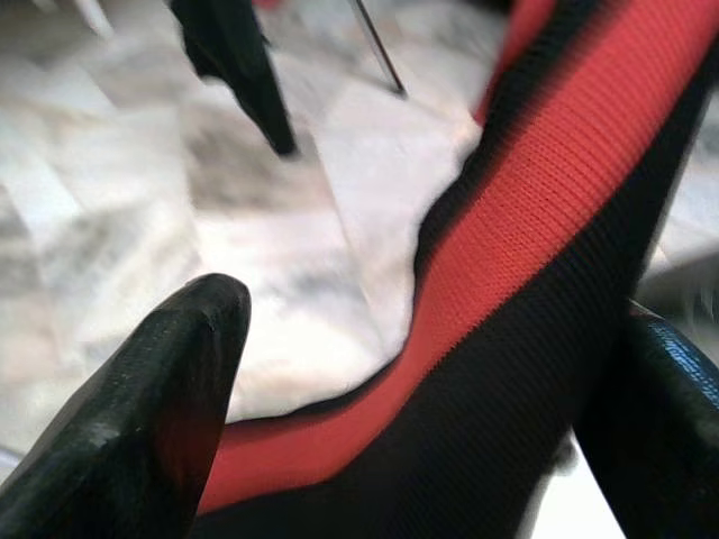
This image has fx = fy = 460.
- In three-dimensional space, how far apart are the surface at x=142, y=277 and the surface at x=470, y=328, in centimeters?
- 99.2 cm
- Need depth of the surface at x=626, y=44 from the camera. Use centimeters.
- 6.3 cm
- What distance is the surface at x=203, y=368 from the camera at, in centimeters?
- 7.1 cm
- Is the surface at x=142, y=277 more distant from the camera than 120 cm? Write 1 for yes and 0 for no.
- 0
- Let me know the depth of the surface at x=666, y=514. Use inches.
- 2.4 in
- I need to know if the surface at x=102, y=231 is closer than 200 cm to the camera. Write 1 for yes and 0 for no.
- 1
